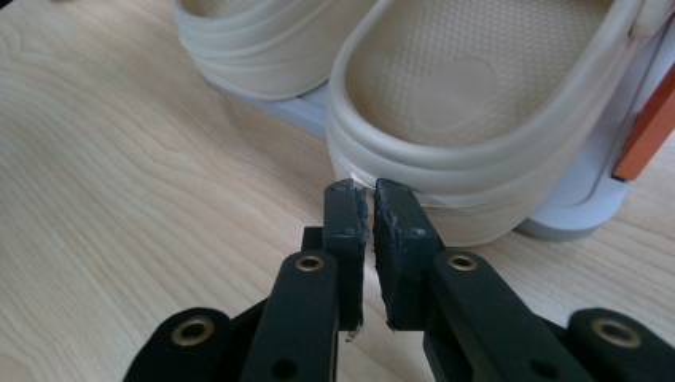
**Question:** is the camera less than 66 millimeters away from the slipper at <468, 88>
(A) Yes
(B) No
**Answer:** B

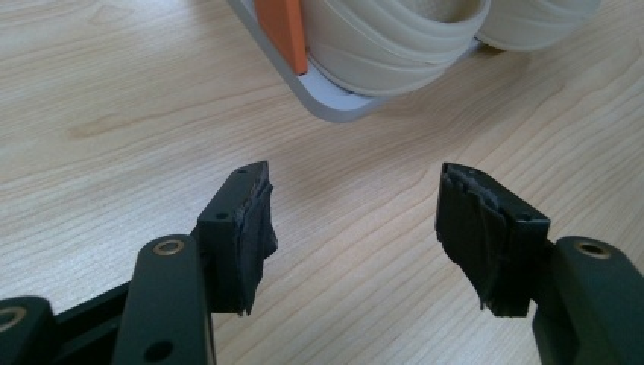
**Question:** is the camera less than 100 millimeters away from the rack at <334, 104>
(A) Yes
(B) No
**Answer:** B

